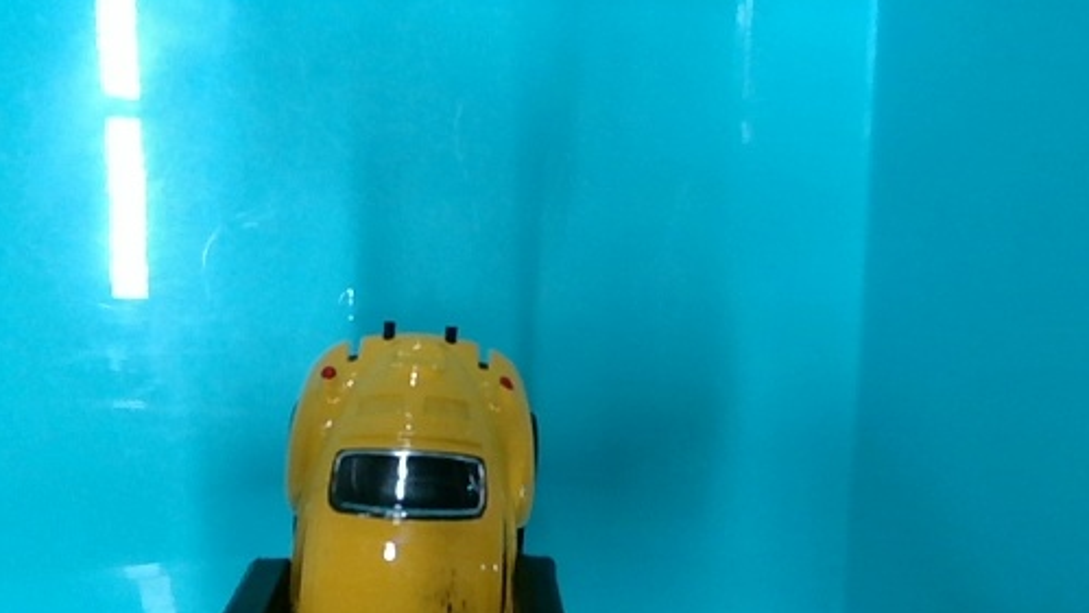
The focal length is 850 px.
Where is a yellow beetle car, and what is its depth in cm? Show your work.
Pixel: (413, 437)
Edges: (293, 558), (511, 567)
Size in the image = √((511 - 293)² + (567 - 558)²) = 218 px
Actual size ≈ 3.7 cm
Distance = focal length × actual size / size in the image = 850 × 3.7 / 218 = 14.4 cm
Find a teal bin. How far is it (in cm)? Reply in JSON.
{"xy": [703, 79], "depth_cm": 23.3}
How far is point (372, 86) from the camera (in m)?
0.218
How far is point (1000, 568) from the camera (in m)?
0.205
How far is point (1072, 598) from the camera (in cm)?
18.7
